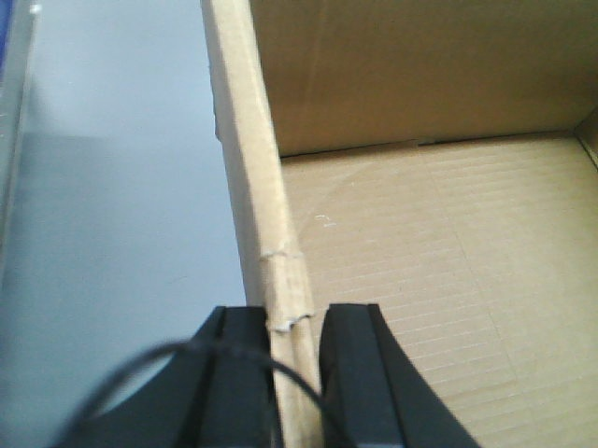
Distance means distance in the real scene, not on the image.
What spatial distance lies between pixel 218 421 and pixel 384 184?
0.29m

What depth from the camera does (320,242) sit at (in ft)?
1.05

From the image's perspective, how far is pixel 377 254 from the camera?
1.049ft

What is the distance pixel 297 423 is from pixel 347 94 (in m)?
0.25

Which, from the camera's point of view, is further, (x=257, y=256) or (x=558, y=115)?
(x=558, y=115)

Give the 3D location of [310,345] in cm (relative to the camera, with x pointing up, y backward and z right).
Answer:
(-3.0, -9.8, 0.5)

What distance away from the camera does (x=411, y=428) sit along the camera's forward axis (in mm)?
71

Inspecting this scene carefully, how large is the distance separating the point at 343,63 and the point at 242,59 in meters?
0.17

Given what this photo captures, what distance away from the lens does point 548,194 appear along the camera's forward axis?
0.36m

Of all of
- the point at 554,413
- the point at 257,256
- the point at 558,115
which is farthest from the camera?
the point at 558,115

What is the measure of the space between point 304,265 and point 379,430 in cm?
4.0

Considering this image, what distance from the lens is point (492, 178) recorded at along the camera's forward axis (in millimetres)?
363

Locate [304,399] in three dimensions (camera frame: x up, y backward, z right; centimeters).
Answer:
(-3.7, -8.8, 0.3)

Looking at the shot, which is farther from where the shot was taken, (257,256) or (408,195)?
(408,195)

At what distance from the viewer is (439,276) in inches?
12.56

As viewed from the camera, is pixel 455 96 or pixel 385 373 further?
pixel 455 96

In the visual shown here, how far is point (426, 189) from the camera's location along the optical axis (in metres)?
0.35

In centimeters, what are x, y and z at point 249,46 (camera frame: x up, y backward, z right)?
(4.4, -13.0, -1.1)

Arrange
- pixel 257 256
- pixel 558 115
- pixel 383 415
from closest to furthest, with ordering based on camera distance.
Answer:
1. pixel 383 415
2. pixel 257 256
3. pixel 558 115

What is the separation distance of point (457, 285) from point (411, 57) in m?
0.15

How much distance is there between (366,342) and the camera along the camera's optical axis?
0.304ft

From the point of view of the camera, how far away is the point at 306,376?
0.304 feet

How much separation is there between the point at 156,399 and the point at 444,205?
0.31m
